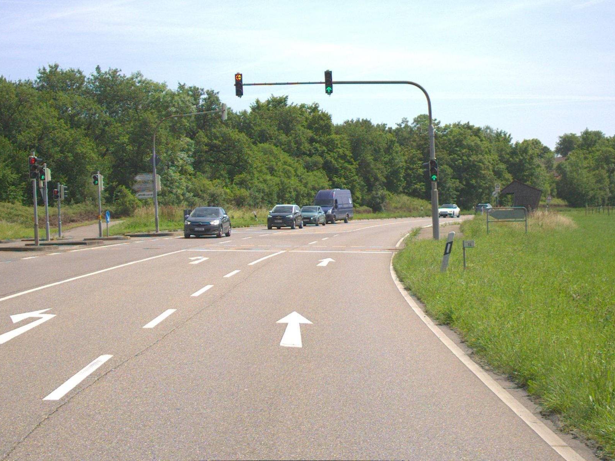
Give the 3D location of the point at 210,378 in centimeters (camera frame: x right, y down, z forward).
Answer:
(-86, 131, 1169)

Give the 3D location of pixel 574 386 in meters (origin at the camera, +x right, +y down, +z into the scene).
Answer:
(2.04, 1.18, 10.07)

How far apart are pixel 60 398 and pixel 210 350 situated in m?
3.72

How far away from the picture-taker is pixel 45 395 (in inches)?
417

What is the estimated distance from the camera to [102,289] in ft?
77.4

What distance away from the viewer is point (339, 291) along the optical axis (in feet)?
79.6

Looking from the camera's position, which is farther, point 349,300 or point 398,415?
point 349,300

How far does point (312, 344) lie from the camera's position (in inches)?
582

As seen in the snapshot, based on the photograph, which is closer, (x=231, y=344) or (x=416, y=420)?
(x=416, y=420)

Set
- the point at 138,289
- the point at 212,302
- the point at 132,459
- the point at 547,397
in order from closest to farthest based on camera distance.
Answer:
the point at 132,459 < the point at 547,397 < the point at 212,302 < the point at 138,289

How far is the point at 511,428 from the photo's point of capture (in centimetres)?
939

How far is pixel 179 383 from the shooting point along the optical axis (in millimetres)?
11374

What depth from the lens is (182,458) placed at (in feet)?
26.4

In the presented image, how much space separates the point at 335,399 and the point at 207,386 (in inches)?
45.7

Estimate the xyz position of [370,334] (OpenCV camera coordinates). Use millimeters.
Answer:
(776, 1264, 16182)

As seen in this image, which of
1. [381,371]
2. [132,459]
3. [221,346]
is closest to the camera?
[132,459]

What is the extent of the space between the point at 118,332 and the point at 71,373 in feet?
12.7

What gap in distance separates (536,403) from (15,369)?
4790 millimetres

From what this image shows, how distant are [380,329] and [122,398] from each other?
681 cm

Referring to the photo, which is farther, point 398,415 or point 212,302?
point 212,302

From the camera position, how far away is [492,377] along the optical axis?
12.2 metres

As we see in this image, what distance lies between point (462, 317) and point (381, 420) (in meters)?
7.74

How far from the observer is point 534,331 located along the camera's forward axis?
13720mm
